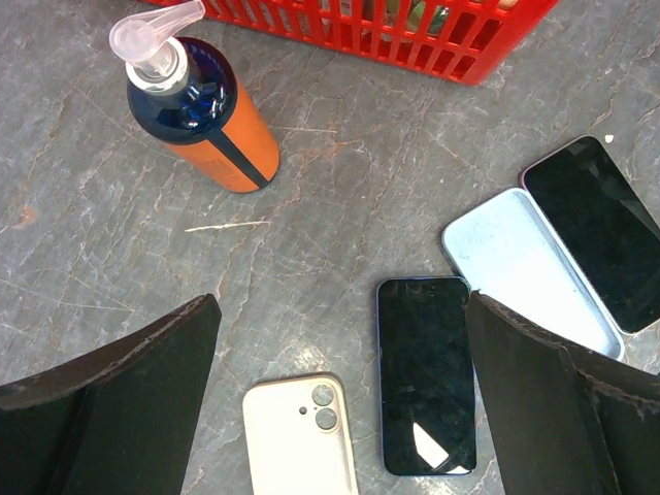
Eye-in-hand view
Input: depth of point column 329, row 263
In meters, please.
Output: The depth is 0.349 m.
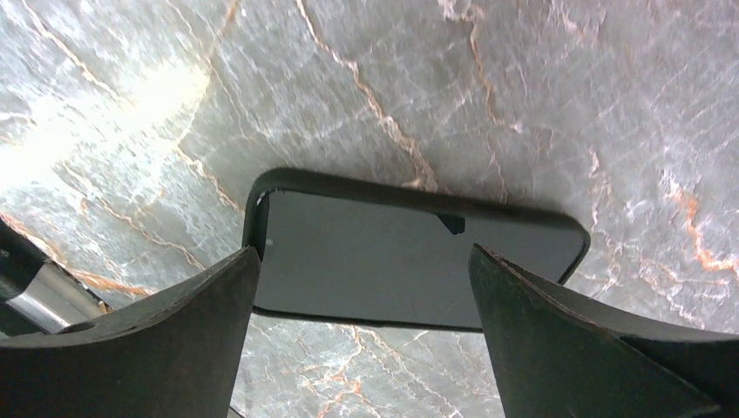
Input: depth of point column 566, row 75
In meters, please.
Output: The depth is 0.138 m.
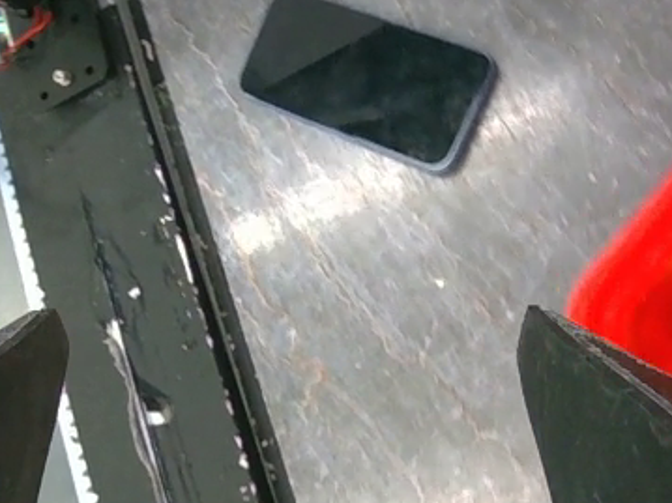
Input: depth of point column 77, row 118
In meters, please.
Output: The depth is 0.542 m.
